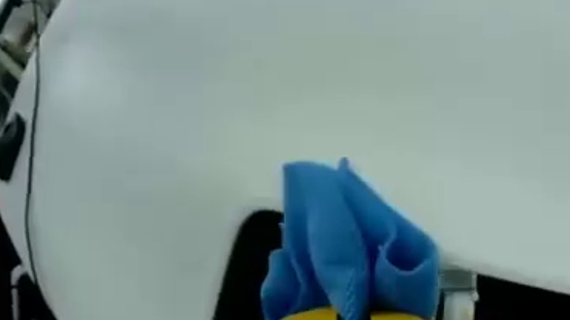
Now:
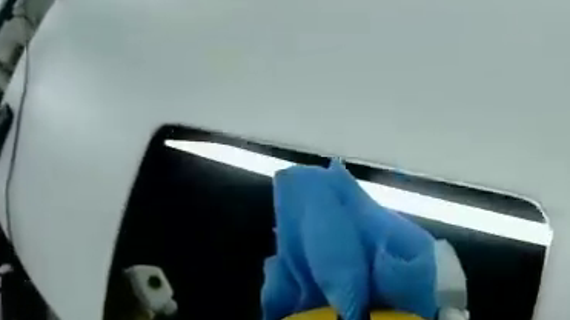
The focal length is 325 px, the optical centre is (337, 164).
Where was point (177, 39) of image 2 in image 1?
[253, 73]
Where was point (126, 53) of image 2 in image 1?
[174, 80]
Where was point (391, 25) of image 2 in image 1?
[555, 106]
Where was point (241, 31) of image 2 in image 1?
[359, 80]
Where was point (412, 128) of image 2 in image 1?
out of view
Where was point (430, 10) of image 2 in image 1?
out of view
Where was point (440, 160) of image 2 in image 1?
out of view
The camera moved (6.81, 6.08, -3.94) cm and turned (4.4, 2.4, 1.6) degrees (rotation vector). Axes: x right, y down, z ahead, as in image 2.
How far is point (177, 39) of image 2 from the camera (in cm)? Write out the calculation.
Match in image 1: (253, 73)
Lens distortion: too large to triangulate
Depth by eye: about 21.7 cm
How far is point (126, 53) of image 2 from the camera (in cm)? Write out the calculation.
Match in image 1: (174, 80)
Lens distortion: too large to triangulate
Depth by eye: about 23.3 cm
